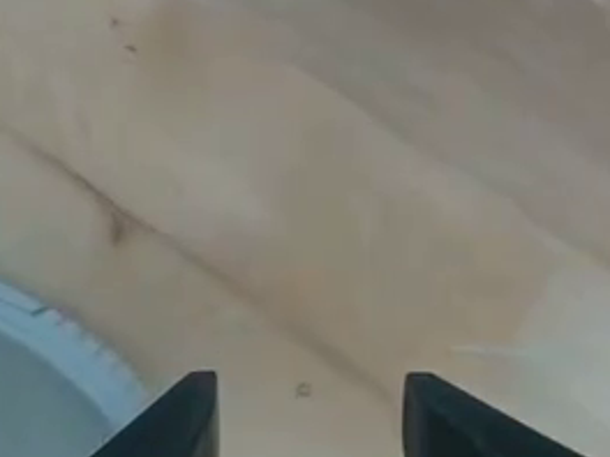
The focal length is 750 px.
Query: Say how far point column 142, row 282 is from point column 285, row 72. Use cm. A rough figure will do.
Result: 5 centimeters
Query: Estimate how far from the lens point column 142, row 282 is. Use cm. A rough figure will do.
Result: 16 centimeters
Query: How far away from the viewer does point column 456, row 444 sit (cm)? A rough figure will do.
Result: 9 centimeters
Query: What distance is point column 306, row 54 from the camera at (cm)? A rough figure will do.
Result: 16 centimeters
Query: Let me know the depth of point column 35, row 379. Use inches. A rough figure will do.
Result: 6 inches
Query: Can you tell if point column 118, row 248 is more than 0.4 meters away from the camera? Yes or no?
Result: No
